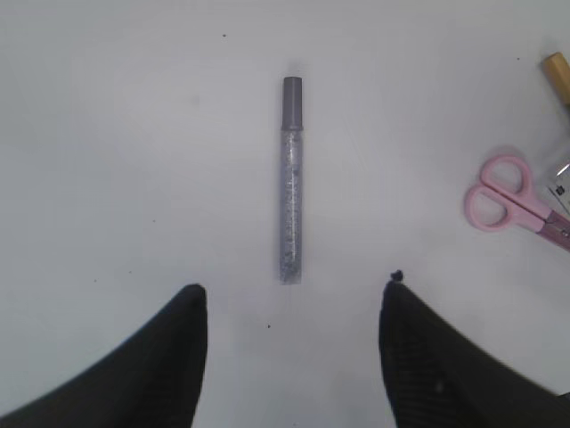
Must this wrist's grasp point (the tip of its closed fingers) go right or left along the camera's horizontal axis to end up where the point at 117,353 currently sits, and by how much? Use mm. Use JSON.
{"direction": "left", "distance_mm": 35}

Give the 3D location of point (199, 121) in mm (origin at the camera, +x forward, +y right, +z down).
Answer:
(273, -53, -49)

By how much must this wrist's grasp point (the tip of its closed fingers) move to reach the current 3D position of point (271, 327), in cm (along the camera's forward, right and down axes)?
(16.6, -1.2, 4.8)

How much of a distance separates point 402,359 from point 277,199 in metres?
0.186

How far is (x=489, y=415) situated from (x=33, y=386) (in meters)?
0.296

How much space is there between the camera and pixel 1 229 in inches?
10.58

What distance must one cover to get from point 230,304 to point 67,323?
10.1 cm

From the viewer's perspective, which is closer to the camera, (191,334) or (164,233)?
(191,334)

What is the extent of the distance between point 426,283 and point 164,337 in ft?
0.775

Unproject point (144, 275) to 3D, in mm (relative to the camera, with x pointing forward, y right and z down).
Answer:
(277, -88, 48)

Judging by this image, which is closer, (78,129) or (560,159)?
(78,129)

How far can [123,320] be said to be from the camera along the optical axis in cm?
27.8

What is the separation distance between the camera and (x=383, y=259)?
0.947ft

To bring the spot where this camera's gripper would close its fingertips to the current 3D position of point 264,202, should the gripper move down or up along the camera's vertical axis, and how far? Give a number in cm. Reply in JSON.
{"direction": "up", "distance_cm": 3.3}

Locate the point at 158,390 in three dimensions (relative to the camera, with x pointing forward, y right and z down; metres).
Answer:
(0.081, -0.023, 0.035)

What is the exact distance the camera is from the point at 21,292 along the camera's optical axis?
0.894 ft

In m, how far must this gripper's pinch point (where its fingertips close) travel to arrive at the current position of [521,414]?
0.065

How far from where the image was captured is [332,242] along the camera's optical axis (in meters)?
0.285

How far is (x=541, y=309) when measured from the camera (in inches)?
11.80

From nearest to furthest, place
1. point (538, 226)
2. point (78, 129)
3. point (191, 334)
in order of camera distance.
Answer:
point (191, 334)
point (78, 129)
point (538, 226)

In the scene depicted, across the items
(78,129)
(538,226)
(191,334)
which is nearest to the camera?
(191,334)

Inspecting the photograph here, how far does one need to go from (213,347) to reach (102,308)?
7.3 centimetres

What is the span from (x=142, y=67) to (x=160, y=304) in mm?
148

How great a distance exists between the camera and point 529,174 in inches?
11.34

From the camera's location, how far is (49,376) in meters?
0.277

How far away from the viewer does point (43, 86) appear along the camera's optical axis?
265 millimetres

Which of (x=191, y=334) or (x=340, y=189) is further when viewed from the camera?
(x=340, y=189)
